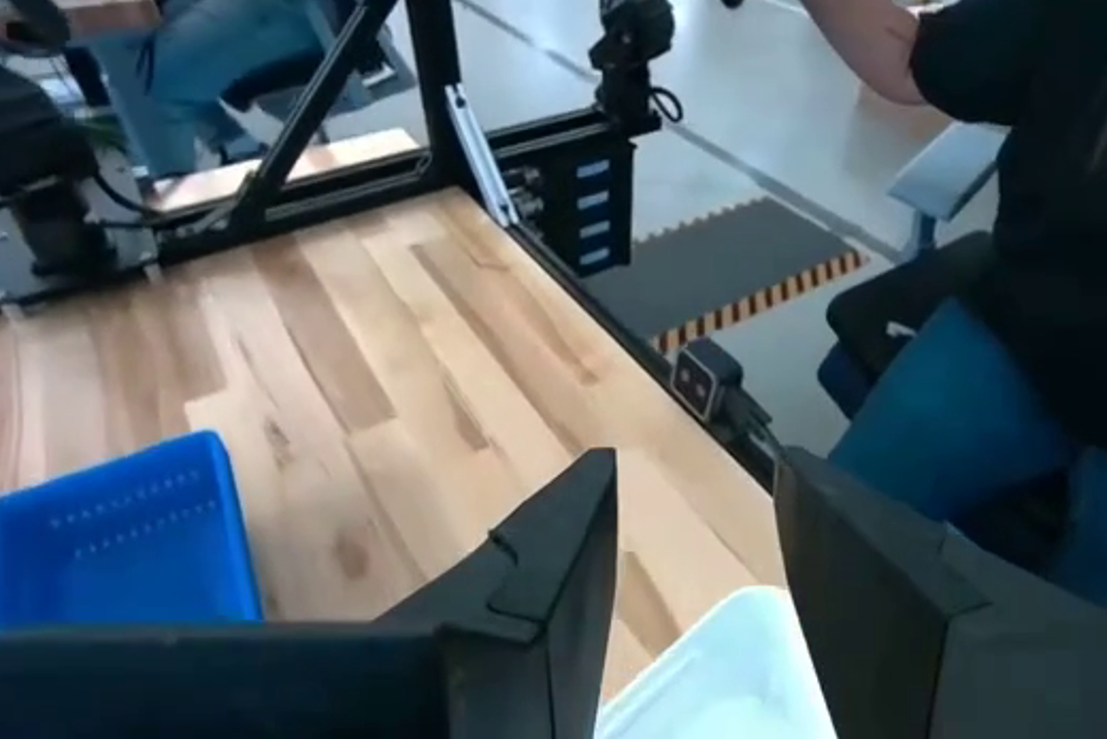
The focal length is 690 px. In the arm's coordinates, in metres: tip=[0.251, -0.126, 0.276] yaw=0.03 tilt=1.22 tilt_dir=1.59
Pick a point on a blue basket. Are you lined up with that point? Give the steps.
Blue basket: at (113, 546)
Going straight down, the gripper lands: below the image
Offset right in the image ≈ -0.319 m
Offset up in the image ≈ 0.168 m
Image right, in the arm's axes = (cos(yaw), sin(yaw)) = (cos(0.03), sin(0.03)) = (1.000, 0.030)
Image up, in the arm's axes = (-sin(yaw), cos(yaw)) = (-0.030, 1.000)
Move = offset right × image right + offset up × image up = -0.319 × (1.000, 0.030) + 0.168 × (-0.030, 1.000) = (-0.324, 0.158) m
Goal = tip + move = (0.251, -0.126) + (-0.324, 0.158) = (-0.073, 0.032) m
Length of the move = √((-0.324)² + 0.158²) = 0.360 m
Lined up (within 0.02 m)? 0.360 ≥ 0.02, so no
